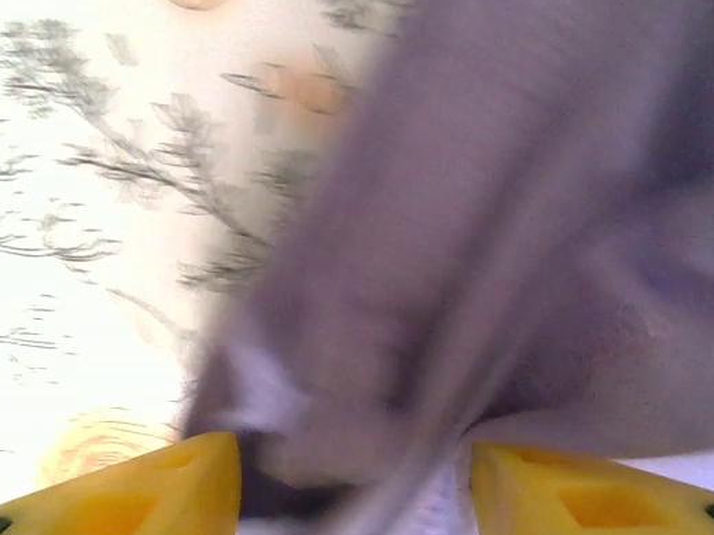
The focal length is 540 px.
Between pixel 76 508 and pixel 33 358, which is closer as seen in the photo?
pixel 76 508

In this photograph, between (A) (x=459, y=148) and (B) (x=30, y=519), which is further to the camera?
(A) (x=459, y=148)

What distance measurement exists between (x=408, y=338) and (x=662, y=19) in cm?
7.3

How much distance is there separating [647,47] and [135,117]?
93 mm

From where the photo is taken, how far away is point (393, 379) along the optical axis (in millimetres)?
107

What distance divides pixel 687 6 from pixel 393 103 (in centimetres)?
5.3

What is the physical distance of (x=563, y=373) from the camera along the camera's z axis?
0.106 meters

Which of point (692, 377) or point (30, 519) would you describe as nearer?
point (30, 519)

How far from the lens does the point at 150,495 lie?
0.071 m

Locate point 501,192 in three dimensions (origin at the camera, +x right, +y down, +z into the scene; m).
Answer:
(0.027, -0.014, 0.100)

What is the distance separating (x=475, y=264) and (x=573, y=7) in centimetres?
4.8

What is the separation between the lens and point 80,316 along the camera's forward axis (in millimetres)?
106

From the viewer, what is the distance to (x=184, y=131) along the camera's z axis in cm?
9.8

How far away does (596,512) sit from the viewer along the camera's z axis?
7.3 cm

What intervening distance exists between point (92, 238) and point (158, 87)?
32mm

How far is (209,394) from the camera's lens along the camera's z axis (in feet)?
0.360

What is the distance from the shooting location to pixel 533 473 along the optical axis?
7.4 centimetres

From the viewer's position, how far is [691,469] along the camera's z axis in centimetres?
11.1

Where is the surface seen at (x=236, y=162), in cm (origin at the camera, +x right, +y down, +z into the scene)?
(-2.3, -2.0, 9.9)

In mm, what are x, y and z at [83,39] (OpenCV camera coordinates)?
(-50, -42, 95)
